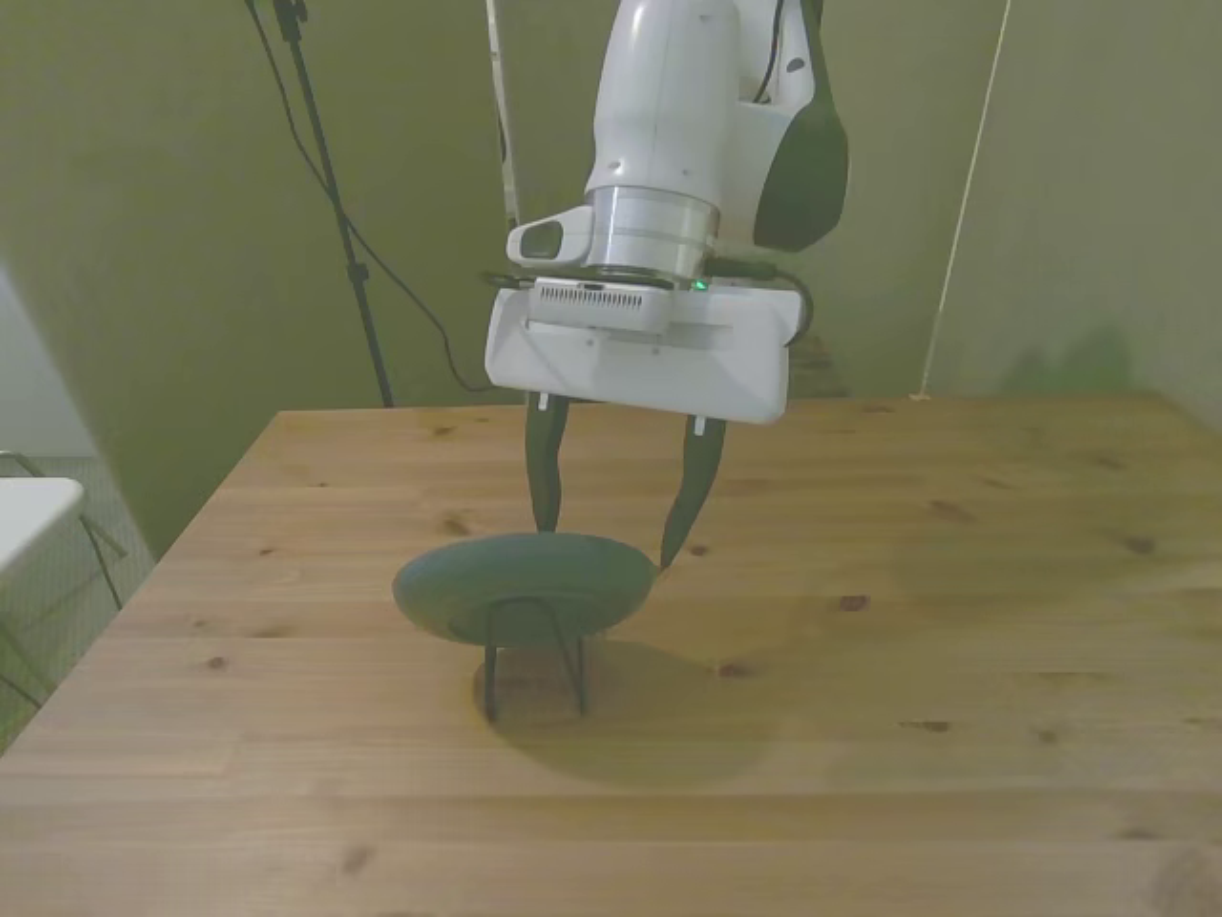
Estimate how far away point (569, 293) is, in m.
0.477
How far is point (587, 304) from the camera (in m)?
0.478
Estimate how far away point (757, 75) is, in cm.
63.3
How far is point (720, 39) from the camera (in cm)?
43.3
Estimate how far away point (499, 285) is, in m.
0.494
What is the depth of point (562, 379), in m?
0.484
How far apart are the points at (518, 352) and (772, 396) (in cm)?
17.0
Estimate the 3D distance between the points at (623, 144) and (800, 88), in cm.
19.6
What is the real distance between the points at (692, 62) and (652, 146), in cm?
5.1
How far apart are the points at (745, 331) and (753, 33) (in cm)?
32.7
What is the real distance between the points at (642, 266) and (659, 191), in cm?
4.3
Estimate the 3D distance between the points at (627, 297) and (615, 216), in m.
0.046
